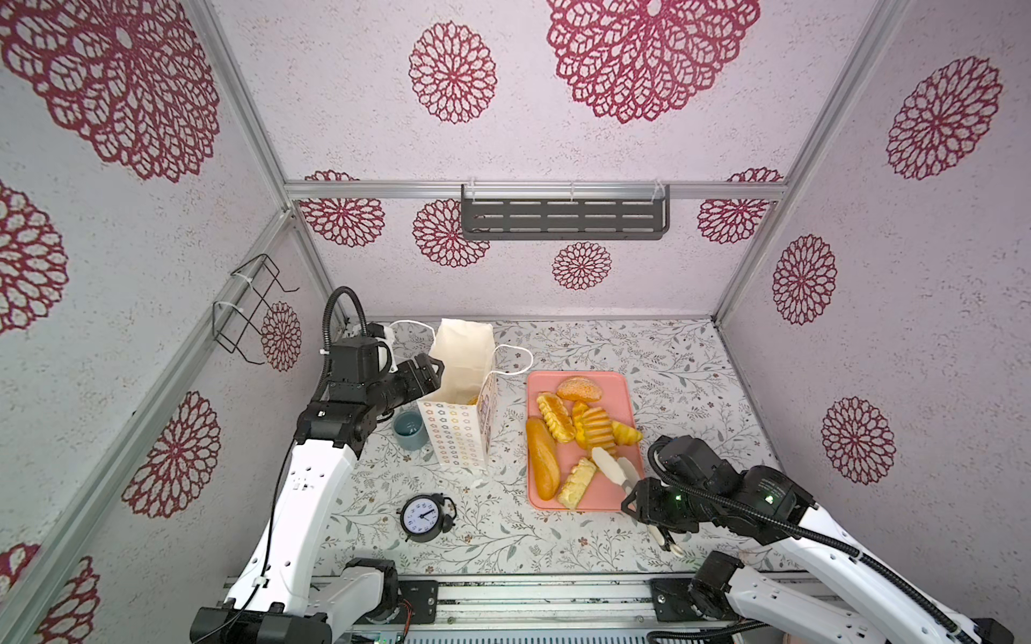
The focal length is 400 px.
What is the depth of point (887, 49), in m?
0.72
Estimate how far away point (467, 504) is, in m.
0.88
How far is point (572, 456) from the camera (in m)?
0.94
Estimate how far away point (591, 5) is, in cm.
70.5
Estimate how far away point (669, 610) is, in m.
0.75
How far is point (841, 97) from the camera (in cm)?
78.9
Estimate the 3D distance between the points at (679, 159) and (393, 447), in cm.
95.1
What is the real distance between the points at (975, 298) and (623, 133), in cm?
66.0
